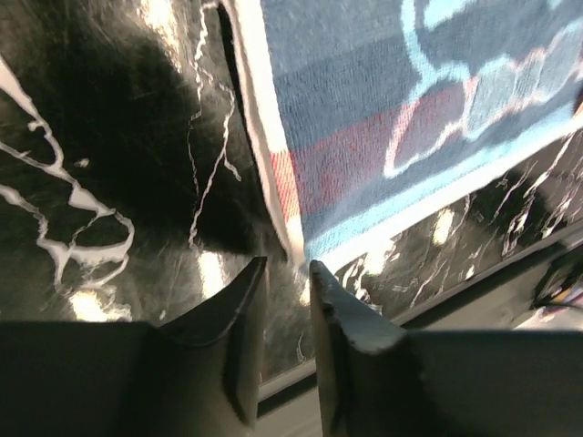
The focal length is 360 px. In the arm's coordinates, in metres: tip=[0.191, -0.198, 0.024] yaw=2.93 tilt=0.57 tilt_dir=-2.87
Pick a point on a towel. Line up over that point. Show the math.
Towel: at (410, 100)
Spot straight below the gripper: (273, 250)
Offset right in the image ≈ 0.061 m
Offset up in the image ≈ 0.059 m
Image right, in the arm's axes = (cos(yaw), sin(yaw)) = (cos(2.93), sin(2.93)) = (-0.978, 0.210)
Image up, in the arm's axes = (-sin(yaw), cos(yaw)) = (-0.210, -0.978)
Move = offset right × image right + offset up × image up = 0.061 × (-0.978, 0.210) + 0.059 × (-0.210, -0.978) = (-0.072, -0.045) m
Target = tip + move = (0.191, -0.198) + (-0.072, -0.045) = (0.119, -0.243) m
Length of the move = √((-0.072)² + (-0.045)²) = 0.085 m
Lined up to begin with (within 0.02 m)? 0.085 ≥ 0.02, so no
